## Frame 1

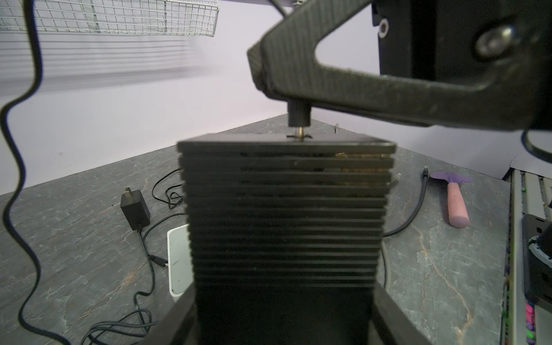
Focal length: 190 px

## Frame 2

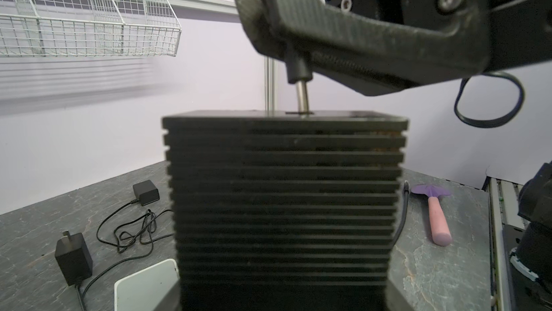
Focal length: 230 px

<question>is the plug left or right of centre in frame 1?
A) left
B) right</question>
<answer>A</answer>
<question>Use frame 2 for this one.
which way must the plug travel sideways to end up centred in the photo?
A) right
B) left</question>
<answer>A</answer>
